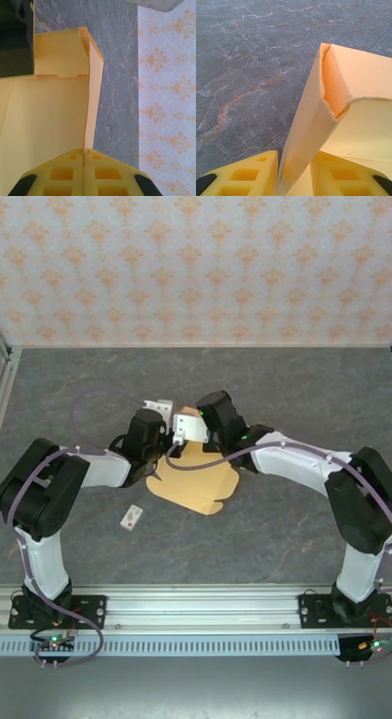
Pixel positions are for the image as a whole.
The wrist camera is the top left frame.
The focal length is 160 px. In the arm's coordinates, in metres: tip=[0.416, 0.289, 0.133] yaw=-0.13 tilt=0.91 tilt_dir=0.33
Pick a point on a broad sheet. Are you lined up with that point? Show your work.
Broad sheet: at (46, 118)
Spot straight below the gripper: (12, 127)
Gap right in the picture ≈ 0.022 m
Gap up in the picture ≈ 0.009 m
Picture right, in the arm's axes = (cos(yaw), sin(yaw)) = (cos(-0.13), sin(-0.13)) = (0.992, -0.130)
Picture up, in the arm's axes = (-sin(yaw), cos(yaw)) = (0.130, 0.992)
Move = gap right × picture right + gap up × picture up = 0.022 × (0.992, -0.130) + 0.009 × (0.130, 0.992) = (0.023, 0.006) m
New position = tip + move = (0.416, 0.289) + (0.023, 0.006) = (0.439, 0.295) m
Distance to move = √(0.023² + 0.006²) = 0.024 m
Lined up (within 0.02 m)? 0.024 ≥ 0.02, so no
